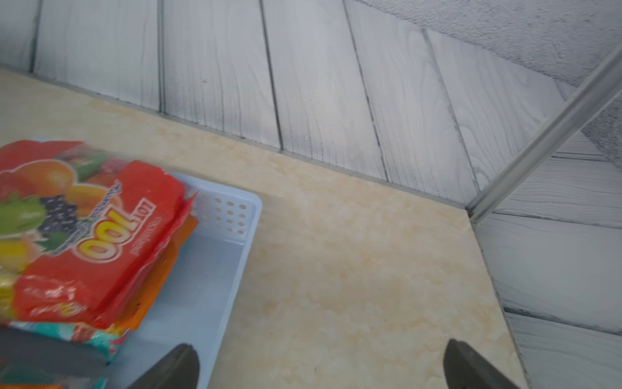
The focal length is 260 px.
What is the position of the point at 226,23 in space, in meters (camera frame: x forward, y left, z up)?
(0.407, 0.128, 0.242)

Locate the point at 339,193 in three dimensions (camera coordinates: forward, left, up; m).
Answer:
(0.465, -0.052, 0.001)

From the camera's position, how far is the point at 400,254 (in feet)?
1.35

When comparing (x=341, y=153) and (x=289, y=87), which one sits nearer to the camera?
(x=289, y=87)

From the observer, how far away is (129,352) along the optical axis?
0.832 feet

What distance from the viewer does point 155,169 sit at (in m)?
0.26

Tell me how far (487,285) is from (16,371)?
560mm

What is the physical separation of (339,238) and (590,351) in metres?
0.36

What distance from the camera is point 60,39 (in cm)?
46.6

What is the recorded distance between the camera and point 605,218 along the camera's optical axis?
349mm

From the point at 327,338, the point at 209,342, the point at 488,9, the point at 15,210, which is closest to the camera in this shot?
the point at 15,210

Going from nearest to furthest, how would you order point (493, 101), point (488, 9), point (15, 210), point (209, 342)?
point (15, 210) < point (209, 342) < point (488, 9) < point (493, 101)

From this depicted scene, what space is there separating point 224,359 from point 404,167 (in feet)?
1.34

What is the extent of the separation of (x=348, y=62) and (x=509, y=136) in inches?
11.83

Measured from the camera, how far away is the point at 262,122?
0.49 meters

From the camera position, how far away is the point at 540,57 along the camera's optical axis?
370mm

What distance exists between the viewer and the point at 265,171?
454 mm

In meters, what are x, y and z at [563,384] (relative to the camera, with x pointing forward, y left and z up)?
(0.336, -0.349, -0.243)

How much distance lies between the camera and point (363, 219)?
0.44 m

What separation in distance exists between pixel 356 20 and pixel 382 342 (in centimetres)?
41.4

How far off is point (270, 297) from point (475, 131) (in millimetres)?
418

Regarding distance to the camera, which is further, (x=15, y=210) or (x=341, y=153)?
(x=341, y=153)

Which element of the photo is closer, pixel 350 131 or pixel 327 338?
pixel 327 338
